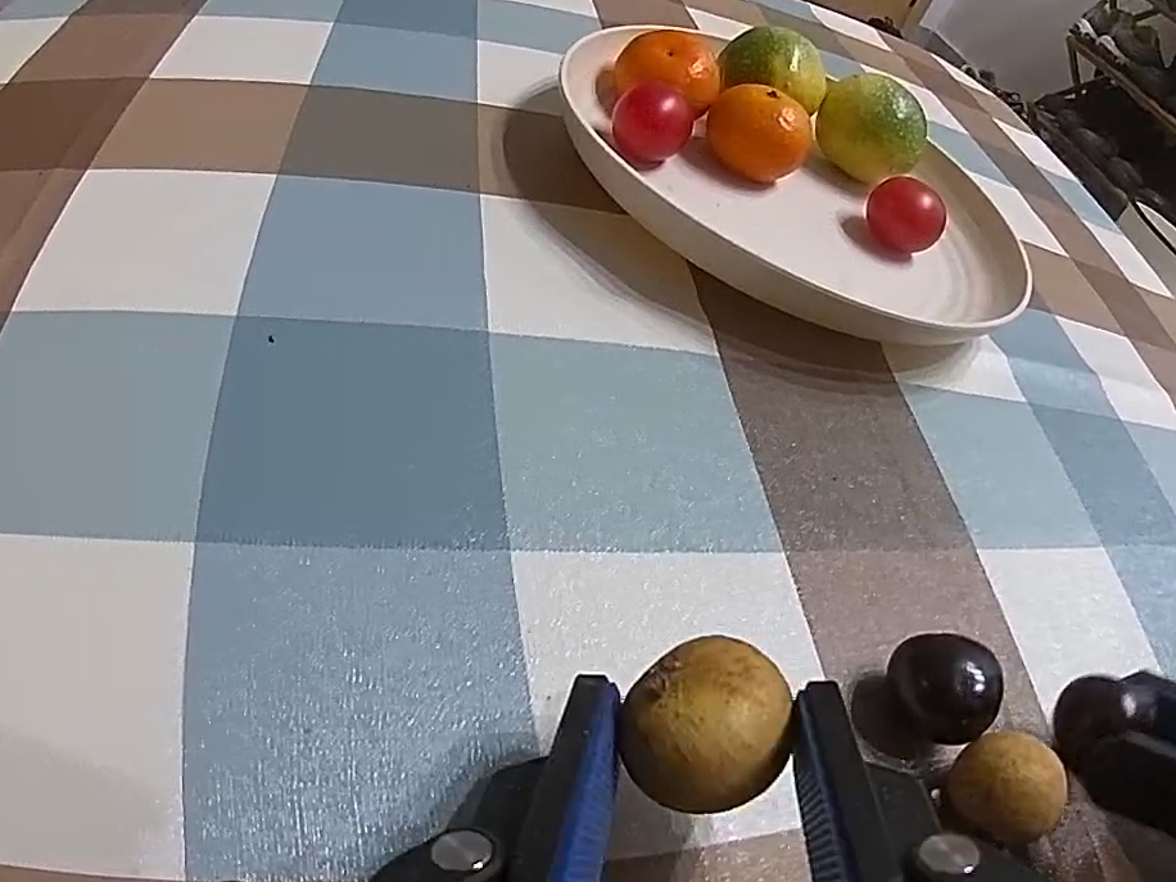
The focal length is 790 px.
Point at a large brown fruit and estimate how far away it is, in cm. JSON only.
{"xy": [706, 741], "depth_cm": 11.3}
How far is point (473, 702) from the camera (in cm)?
14.1
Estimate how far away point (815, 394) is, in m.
0.23
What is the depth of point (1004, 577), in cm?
22.1
